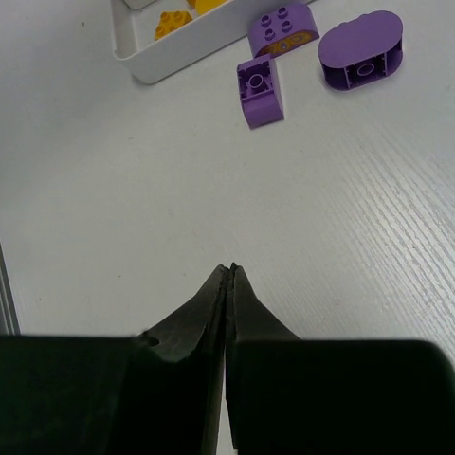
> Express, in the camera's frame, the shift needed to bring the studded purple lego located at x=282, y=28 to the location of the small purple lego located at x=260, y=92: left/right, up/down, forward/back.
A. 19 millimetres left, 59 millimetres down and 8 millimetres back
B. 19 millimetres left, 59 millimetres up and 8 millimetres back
A
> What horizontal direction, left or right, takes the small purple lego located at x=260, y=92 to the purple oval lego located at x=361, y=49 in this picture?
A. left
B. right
B
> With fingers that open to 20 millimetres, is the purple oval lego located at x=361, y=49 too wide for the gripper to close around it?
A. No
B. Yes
B
